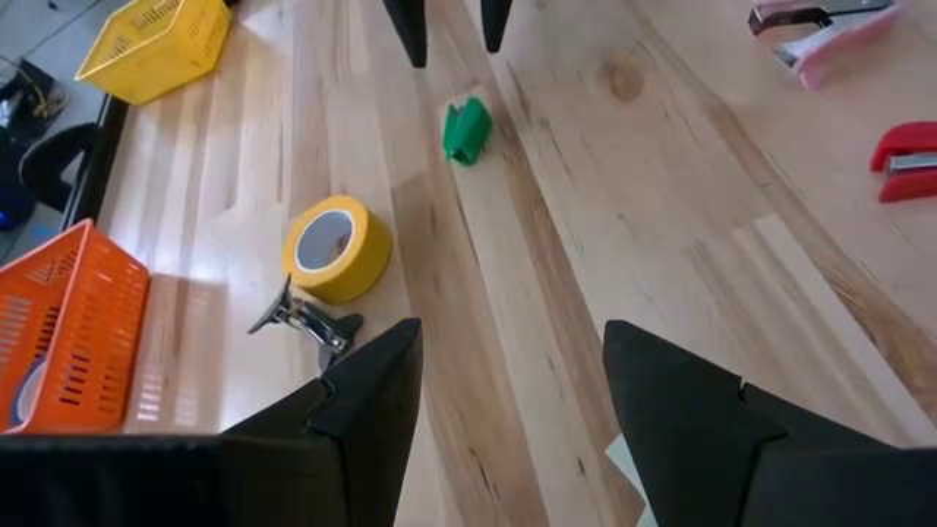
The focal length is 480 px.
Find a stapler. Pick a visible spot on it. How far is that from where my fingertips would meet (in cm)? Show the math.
Where the fingertips would meet: at (516, 351), depth ≈ 11.0 cm
Stapler: at (466, 129), depth ≈ 28.1 cm
Ahead = object depth − fingertip depth = 28.1 − 11.0 = 17.1 cm
Right of the fingertips ≈ -1.4 cm
Down from the fingertips ≈ -10.1 cm
Straight-line distance = √(ahead² + right² + down²) = √(17.1² + (-1.4)² + (-10.1)²) = 19.9 cm
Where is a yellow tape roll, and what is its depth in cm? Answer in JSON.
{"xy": [338, 249], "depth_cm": 27.1}
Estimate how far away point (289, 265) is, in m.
0.278
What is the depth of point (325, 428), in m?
0.061
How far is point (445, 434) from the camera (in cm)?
22.0
